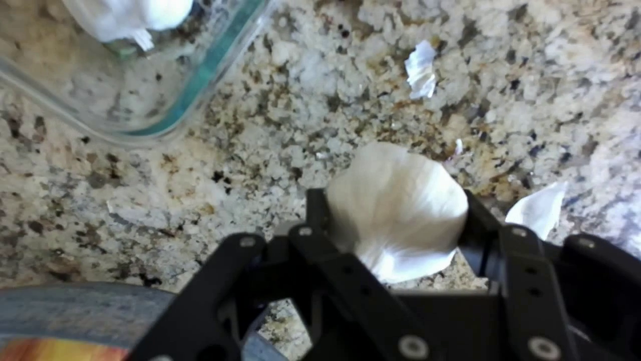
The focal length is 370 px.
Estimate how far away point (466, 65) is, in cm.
19.2
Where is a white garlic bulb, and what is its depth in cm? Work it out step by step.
Location: (397, 199)
Opposite edges: (345, 170), (452, 256)
Span in pixels = sqrt((452 - 345)^2 + (256 - 170)^2) = 137 px
True span: about 5.7 cm
Distance = focal length * true span / span in pixels = 370 * 5.7 / 137 = 15.4 cm
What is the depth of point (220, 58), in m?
0.187
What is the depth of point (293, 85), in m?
0.194
